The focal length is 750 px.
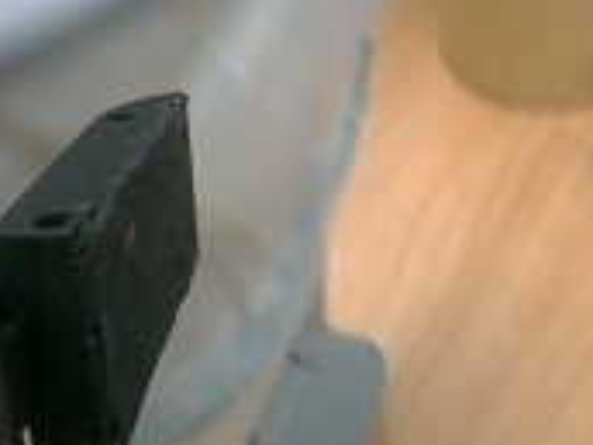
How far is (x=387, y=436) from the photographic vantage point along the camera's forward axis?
0.317 m

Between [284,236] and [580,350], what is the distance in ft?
0.671

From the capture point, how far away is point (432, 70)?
1.518 ft

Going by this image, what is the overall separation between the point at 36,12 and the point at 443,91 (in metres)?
0.371

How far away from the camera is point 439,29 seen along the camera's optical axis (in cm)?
46.6

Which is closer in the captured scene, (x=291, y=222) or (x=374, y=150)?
(x=291, y=222)

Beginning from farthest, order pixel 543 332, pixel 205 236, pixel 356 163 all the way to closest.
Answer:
pixel 356 163, pixel 543 332, pixel 205 236

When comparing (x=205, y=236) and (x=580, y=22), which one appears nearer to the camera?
(x=205, y=236)

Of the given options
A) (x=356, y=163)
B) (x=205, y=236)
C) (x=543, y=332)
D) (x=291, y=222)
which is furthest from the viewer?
(x=356, y=163)

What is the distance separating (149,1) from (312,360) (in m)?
0.213

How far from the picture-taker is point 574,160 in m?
0.405

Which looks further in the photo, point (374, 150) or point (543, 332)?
point (374, 150)

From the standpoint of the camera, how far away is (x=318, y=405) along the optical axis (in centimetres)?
29.6

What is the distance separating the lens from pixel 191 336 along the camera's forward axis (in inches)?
6.96

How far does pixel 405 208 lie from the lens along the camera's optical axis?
1.289 ft

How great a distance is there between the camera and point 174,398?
0.182 metres

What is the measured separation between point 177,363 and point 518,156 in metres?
0.286

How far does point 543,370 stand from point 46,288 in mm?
293

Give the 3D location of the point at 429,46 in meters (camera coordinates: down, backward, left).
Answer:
(-0.115, -0.478, -0.087)

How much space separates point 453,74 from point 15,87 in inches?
14.85

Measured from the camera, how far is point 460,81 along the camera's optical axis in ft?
1.483

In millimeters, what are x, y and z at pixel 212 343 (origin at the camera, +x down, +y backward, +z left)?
(28, -182, 19)

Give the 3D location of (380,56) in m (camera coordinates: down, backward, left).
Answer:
(-0.107, -0.475, -0.055)
